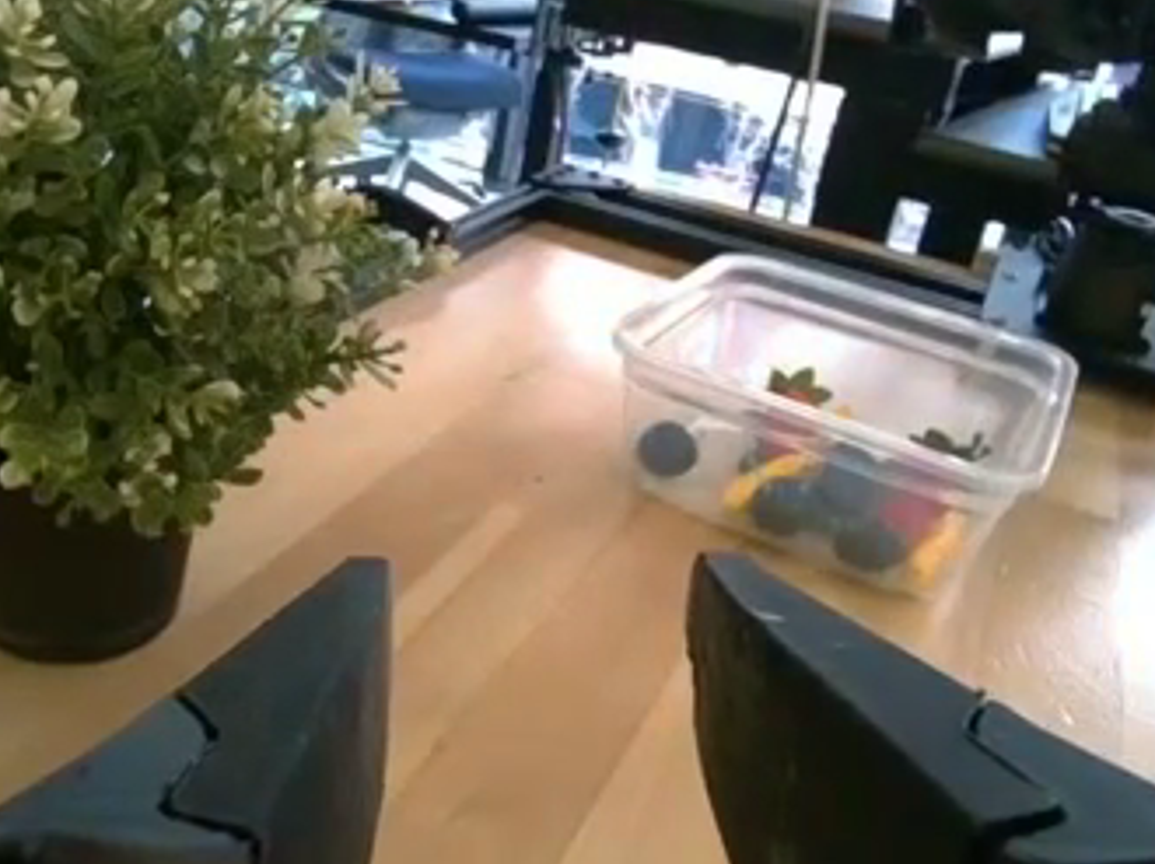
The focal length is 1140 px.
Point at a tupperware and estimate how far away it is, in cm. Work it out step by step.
Pixel: (845, 425)
Edges: (615, 349), (1033, 488)
Size in the image = √((1033 − 615)² + (488 − 349)²) = 441 px
Physical size ≈ 16.0 cm
Depth = focal length × physical size / size in the image = 1140 × 16.0 / 441 = 41.4 cm
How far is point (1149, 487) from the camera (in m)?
0.556
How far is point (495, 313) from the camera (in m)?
0.636
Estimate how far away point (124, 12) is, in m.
0.242
